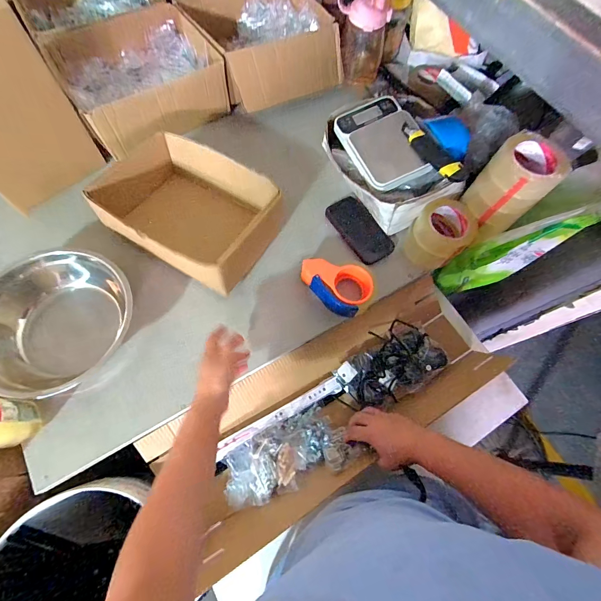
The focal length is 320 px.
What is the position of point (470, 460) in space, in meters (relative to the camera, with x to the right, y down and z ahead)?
(0.248, 0.234, 0.463)

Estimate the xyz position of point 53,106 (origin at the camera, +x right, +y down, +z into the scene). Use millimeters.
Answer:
(-484, -381, 622)

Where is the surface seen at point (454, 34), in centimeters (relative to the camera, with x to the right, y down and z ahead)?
(43.6, -75.3, 89.9)

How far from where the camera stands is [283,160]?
2.842 feet

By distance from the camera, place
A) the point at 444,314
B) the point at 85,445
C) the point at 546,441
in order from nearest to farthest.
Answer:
the point at 85,445 → the point at 444,314 → the point at 546,441

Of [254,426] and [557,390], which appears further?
[557,390]

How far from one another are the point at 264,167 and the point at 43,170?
499 mm

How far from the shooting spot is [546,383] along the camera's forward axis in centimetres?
99.6

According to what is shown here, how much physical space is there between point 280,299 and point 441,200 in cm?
37.7

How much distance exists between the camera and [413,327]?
2.224 ft

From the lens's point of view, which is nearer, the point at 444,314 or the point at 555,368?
the point at 444,314

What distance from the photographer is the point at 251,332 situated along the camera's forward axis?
0.597 m

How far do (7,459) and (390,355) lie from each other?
2.283 feet

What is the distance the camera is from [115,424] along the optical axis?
526 mm

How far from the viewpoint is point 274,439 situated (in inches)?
22.69

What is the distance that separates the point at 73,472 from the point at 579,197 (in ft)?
3.068

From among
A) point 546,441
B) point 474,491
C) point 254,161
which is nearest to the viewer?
point 474,491

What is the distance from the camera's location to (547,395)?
3.347 feet

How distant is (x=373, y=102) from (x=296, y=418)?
0.701 metres

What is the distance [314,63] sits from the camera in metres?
0.818

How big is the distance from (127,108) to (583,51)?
0.811 meters

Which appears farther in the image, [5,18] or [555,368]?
[555,368]

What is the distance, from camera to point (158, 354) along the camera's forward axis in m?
0.574
